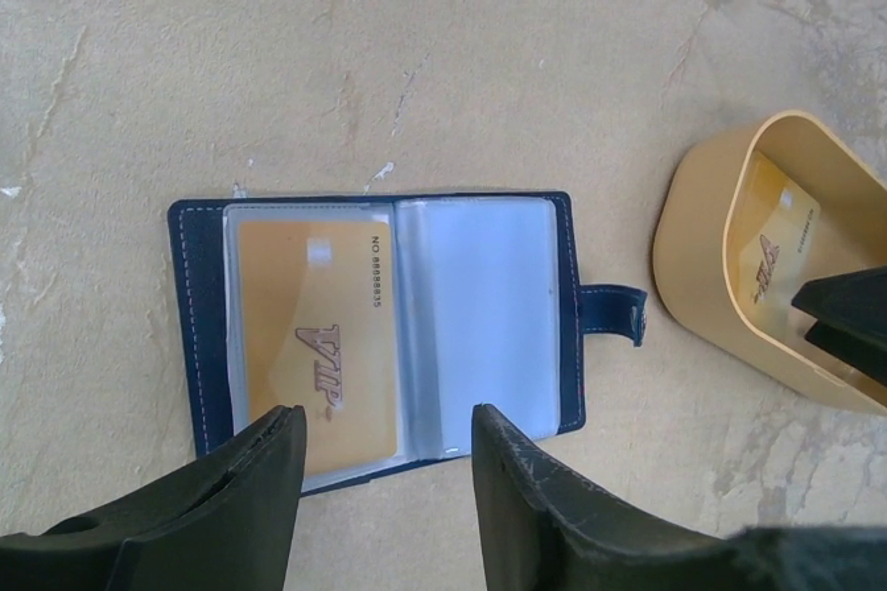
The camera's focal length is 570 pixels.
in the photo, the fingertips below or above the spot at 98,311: below
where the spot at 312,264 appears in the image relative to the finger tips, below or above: above
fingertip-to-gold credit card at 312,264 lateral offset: left by 3 centimeters
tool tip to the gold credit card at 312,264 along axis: 6 centimeters
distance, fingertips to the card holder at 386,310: 6 centimeters
